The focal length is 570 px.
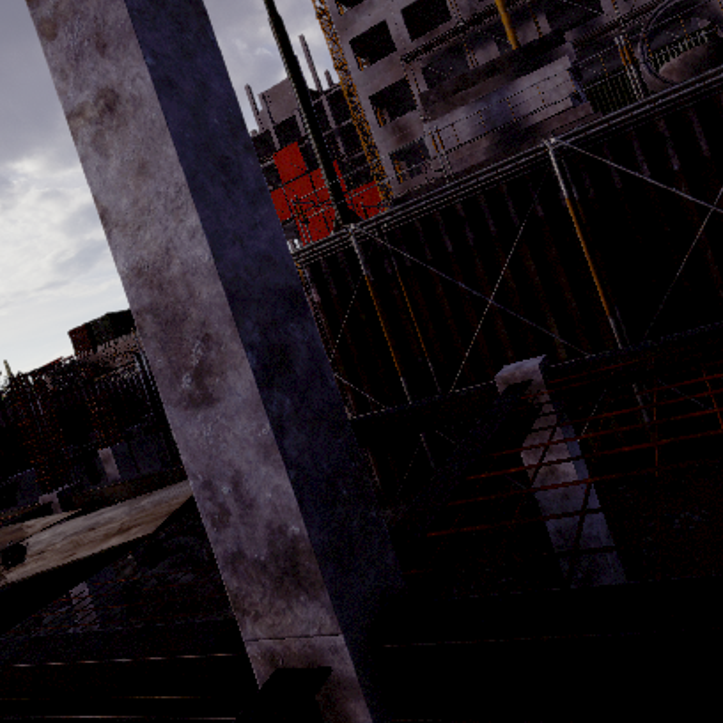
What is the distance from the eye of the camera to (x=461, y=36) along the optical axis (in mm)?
32133

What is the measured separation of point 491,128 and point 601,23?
22.2 meters

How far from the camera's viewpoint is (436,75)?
3722 cm

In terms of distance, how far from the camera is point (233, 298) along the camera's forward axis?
263 centimetres

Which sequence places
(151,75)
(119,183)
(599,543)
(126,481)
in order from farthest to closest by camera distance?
(126,481), (599,543), (119,183), (151,75)

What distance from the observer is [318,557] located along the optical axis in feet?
8.87

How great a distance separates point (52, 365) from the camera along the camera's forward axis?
48186 millimetres

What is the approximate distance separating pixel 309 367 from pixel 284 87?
3185 inches

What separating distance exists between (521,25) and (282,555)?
3608 cm

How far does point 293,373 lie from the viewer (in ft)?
9.41

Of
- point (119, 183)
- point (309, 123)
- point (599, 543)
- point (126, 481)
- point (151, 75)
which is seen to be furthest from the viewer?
point (309, 123)

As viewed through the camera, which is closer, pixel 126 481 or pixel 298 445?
pixel 298 445

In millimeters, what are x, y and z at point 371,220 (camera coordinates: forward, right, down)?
(10977, 211, -2829)

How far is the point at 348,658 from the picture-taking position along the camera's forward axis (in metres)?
2.74

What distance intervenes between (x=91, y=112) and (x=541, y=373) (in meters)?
5.75

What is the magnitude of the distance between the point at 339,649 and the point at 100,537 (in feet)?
17.5

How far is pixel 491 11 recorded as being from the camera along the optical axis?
30392 mm

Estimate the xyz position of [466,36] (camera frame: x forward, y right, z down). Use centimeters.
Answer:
(3197, 643, -1983)

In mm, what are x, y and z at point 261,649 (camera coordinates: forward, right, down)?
(2990, -473, 1370)

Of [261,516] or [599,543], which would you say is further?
[599,543]

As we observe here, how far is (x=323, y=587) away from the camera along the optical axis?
107 inches

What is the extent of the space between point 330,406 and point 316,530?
63 centimetres

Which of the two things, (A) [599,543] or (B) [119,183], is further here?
(A) [599,543]
